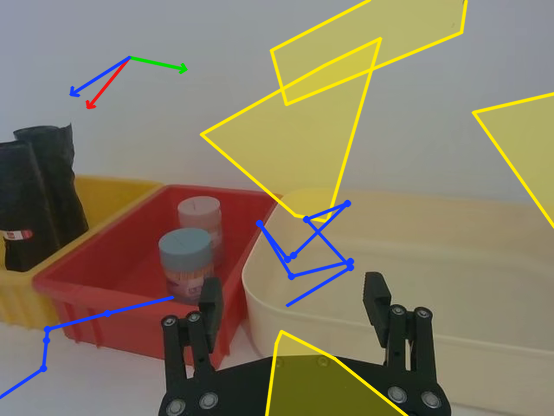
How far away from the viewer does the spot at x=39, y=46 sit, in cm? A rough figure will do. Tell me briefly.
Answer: Estimated at 54 cm.
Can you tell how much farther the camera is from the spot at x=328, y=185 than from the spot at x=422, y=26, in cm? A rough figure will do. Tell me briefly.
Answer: Depth difference is 14 cm.
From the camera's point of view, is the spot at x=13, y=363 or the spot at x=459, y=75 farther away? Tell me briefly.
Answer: I think the spot at x=459, y=75.
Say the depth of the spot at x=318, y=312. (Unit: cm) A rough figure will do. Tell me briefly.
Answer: 37 cm from the camera.
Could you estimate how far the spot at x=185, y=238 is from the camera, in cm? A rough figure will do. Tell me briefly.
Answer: Looks like 35 cm.
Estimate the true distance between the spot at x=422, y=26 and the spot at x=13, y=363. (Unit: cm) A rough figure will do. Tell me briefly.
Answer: About 54 cm.
